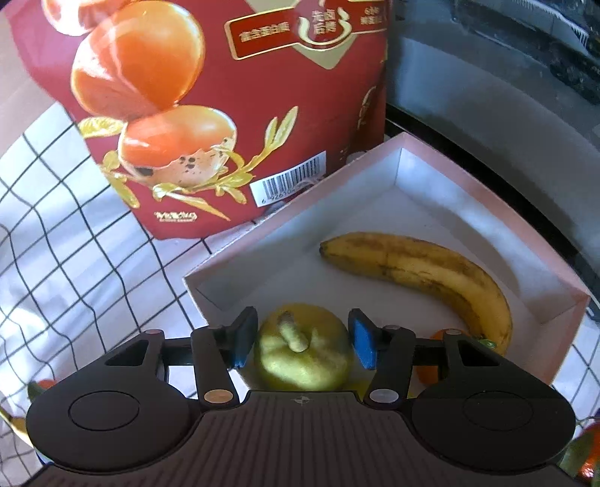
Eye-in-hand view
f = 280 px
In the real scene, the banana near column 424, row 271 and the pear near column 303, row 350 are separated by 10.3 cm, point to point.
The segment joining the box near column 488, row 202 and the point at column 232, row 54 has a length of 19.3 cm.
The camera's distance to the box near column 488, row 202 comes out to 16.8 cm.
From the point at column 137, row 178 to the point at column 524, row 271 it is 29.9 cm.
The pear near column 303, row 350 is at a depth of 11.2 cm.
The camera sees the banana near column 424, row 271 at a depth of 17.2 cm.
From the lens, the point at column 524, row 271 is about 16.2 cm away.
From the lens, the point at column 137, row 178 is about 17.9 cm away.
